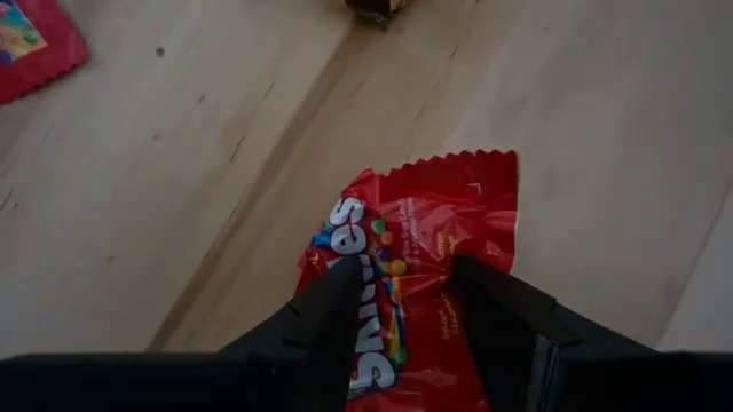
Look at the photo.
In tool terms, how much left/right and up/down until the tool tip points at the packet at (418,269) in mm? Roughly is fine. Right by 3 mm and up by 6 mm.
